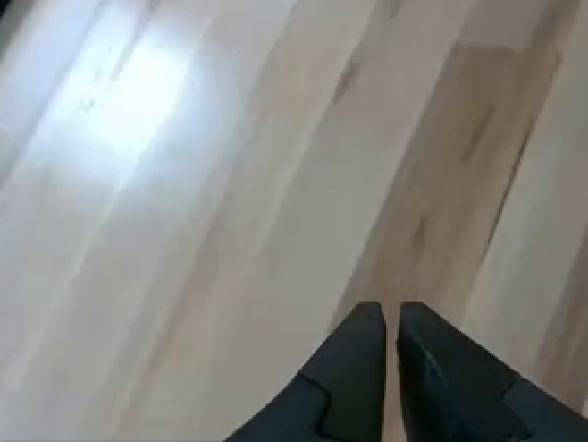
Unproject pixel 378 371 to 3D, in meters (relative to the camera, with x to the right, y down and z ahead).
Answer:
(0.011, 0.020, 0.077)

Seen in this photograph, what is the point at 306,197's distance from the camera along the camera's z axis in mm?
236

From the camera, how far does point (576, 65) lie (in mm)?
202

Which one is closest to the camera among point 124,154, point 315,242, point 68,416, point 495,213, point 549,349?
point 549,349

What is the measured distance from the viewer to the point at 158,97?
301mm

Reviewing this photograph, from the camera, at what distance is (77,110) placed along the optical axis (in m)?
0.329

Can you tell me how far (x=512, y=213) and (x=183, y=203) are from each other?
144 mm

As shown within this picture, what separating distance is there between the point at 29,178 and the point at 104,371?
130 millimetres

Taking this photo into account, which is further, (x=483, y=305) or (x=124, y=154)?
(x=124, y=154)

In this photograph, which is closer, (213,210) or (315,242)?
(315,242)

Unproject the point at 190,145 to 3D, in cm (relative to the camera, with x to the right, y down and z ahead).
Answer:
(-4.8, -3.5, 27.7)

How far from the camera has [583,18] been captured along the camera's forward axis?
0.207m

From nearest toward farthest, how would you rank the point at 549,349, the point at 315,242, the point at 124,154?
1. the point at 549,349
2. the point at 315,242
3. the point at 124,154

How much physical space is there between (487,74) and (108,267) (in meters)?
0.186

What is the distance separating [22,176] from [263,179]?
0.157 m

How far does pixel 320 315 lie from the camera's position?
0.213 metres

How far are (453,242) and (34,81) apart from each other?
0.913 ft

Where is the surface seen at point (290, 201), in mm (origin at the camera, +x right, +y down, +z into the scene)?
(-1, -8, 239)

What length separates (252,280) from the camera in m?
0.233

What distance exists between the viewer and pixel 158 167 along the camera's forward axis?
0.282 metres

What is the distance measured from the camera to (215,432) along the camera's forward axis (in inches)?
8.51

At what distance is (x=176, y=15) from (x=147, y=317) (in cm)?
16.6
